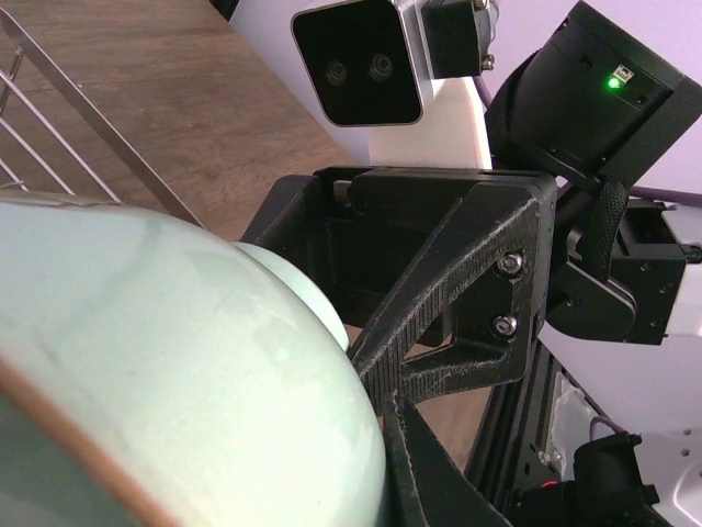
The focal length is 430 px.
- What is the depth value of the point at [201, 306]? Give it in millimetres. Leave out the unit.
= 65
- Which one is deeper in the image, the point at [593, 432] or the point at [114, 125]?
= point at [593, 432]
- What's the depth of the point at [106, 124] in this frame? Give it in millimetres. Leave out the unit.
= 255
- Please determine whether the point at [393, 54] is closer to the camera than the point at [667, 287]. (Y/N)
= Y
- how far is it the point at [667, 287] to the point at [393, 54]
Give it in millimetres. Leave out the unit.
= 178
